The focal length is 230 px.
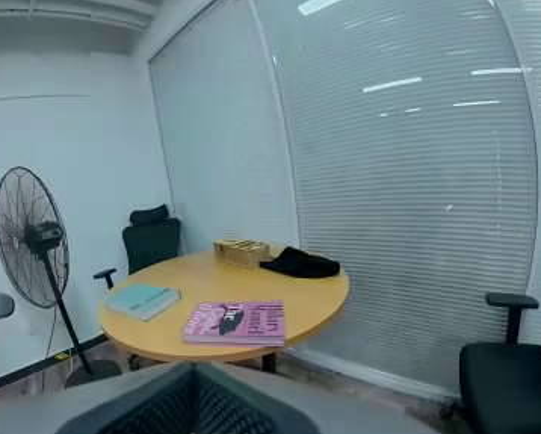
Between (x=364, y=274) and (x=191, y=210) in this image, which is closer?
(x=364, y=274)

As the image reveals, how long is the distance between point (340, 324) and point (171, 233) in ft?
4.399

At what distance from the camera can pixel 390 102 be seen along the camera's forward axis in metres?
0.907

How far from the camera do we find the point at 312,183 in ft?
3.806

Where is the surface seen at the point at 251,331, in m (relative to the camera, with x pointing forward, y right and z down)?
(0.465, -0.032, 0.250)

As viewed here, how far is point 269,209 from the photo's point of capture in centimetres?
130.7

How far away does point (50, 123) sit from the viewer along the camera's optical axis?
112.9 centimetres

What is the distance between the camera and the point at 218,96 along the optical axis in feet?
4.396

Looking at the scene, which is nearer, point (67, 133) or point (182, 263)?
point (182, 263)

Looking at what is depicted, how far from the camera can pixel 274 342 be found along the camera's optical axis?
441mm

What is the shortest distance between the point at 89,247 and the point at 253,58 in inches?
67.04

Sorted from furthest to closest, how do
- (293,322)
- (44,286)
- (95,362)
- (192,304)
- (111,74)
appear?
1. (111,74)
2. (95,362)
3. (44,286)
4. (192,304)
5. (293,322)

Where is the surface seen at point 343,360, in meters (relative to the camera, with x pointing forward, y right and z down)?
(1.186, 0.457, 0.788)

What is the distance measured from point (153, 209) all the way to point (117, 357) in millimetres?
1240

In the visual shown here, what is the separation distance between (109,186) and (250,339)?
5.523ft

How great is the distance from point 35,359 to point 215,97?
2.351 m

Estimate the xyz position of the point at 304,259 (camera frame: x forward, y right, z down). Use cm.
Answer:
(90.6, 13.5, 16.2)

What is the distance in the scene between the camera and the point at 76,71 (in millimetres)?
1261

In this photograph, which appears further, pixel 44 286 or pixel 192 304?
pixel 44 286

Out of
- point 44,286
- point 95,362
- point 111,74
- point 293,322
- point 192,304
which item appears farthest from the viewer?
point 111,74

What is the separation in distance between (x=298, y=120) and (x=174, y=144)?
1004 mm

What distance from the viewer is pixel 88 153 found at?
1.364 m

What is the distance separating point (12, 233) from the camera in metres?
0.683
